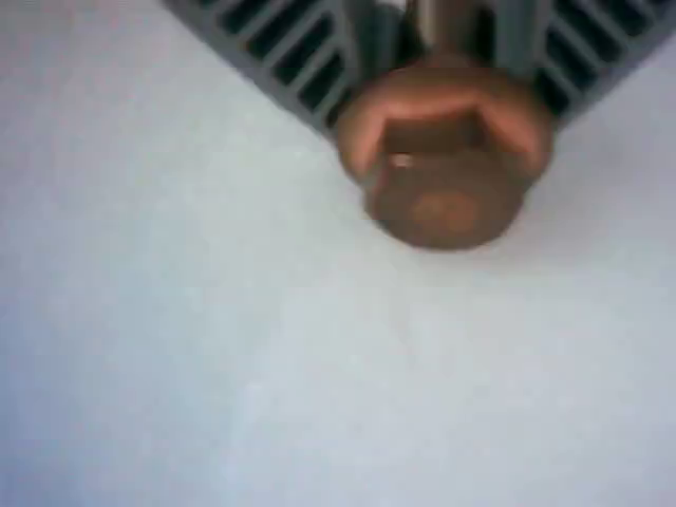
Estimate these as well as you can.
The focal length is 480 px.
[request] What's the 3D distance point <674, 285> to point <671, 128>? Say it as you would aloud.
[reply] five centimetres
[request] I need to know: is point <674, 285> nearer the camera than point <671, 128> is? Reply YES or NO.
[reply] NO
